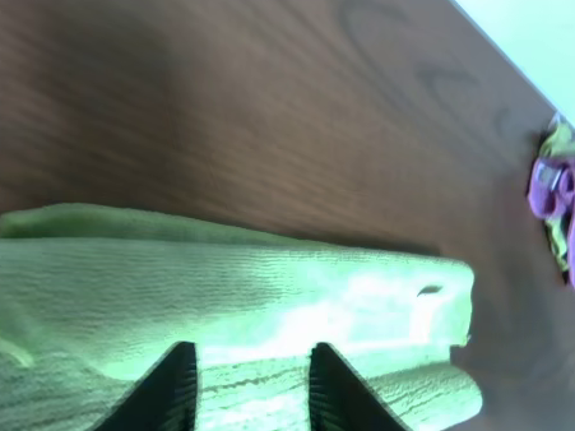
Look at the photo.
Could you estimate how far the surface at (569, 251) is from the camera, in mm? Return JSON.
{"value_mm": 494}
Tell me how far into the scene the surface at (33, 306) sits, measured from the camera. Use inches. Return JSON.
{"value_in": 4.9}
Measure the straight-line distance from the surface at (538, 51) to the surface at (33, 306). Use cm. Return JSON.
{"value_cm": 56.3}
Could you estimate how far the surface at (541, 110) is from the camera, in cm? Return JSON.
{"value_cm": 53.9}
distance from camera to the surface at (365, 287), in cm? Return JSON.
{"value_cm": 23.0}
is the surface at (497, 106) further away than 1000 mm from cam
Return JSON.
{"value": false}
